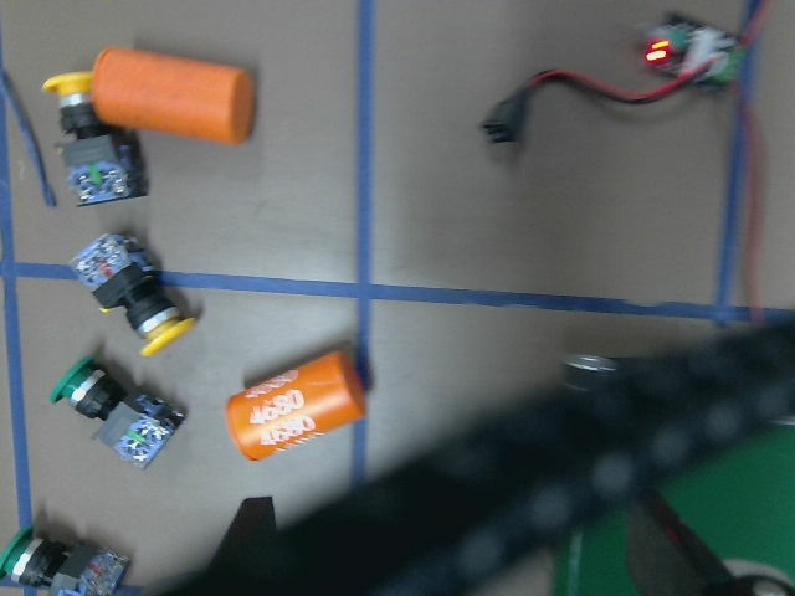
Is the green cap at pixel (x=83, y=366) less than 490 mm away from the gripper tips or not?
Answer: yes
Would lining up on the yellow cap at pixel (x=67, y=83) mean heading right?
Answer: no
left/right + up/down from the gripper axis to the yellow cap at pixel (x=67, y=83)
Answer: 0.209 m to the left / 0.163 m up
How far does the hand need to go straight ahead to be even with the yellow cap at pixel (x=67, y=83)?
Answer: roughly 0.193 m
